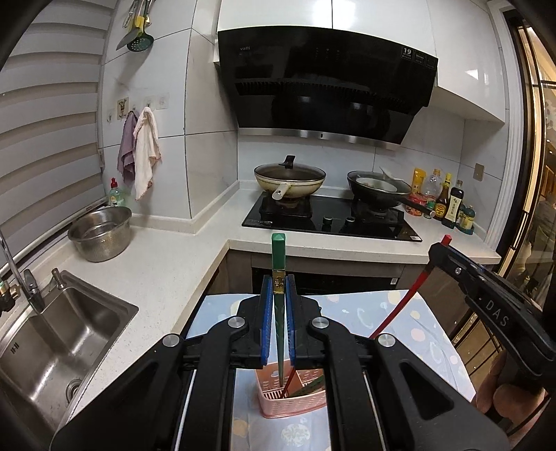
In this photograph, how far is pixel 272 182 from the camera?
833 millimetres

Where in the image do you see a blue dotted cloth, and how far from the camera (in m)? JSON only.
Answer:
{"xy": [427, 333], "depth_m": 0.426}

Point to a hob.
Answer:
[330, 217]

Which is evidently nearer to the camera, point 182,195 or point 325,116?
point 182,195

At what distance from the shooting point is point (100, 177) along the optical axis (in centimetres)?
67.4

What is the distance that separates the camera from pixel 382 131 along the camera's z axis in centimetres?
93.3

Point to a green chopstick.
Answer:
[278,253]

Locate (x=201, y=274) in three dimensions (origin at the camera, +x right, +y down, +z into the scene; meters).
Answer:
(-0.210, 0.136, 0.547)

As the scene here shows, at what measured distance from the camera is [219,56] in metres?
0.64

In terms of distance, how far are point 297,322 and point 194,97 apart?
2.506 feet

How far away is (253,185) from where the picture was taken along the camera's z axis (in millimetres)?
1256

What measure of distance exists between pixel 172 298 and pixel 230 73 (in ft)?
2.76

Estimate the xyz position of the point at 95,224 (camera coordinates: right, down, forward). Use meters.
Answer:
(-0.707, -0.002, 0.599)

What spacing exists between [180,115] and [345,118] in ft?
2.46

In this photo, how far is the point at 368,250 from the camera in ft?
2.30

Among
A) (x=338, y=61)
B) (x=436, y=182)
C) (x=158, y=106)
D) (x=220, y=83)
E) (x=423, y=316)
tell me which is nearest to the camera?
(x=423, y=316)

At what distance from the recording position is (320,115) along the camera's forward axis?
36.81 inches

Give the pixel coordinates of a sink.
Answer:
[52, 347]

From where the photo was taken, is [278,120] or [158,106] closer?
[158,106]

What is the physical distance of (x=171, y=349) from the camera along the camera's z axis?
6.1 cm

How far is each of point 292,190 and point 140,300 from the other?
0.66m

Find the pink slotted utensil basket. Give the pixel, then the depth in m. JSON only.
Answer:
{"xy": [295, 404], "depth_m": 0.238}
